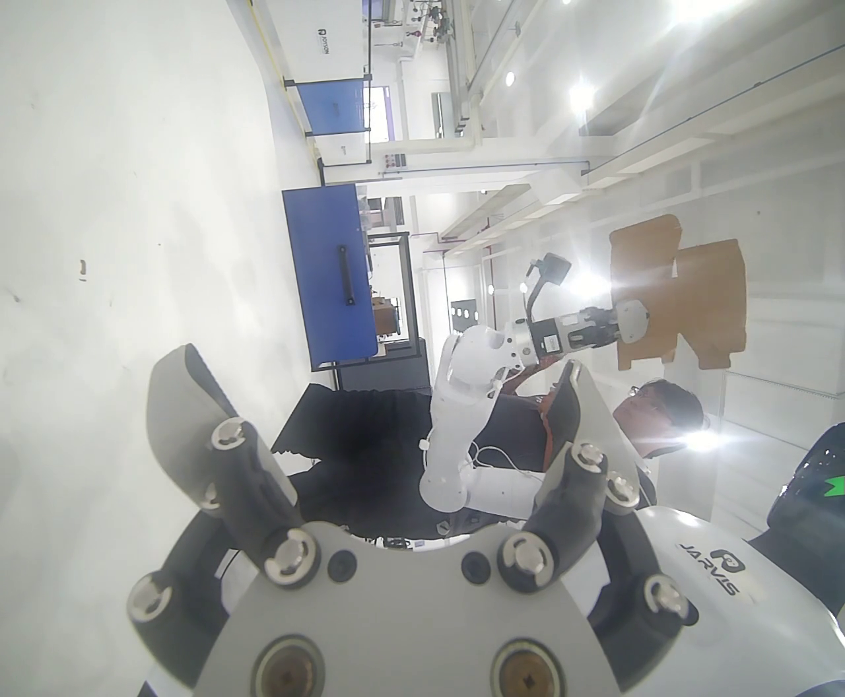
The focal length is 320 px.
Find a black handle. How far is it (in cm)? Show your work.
Pixel: (341, 247)
Edges: (341, 244), (350, 305)
Size in pixels = sqrt((350 - 341)**2 + (305 - 244)**2) = 62 px
Actual size ~ 13.5 cm
Depth = focal length * actual size / size in pixels = 320 * 13.5 / 62 = 69.7 cm
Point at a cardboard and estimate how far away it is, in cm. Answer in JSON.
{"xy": [700, 305], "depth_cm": 38.5}
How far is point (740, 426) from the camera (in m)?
3.923
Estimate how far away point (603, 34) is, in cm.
385.5
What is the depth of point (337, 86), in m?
3.955
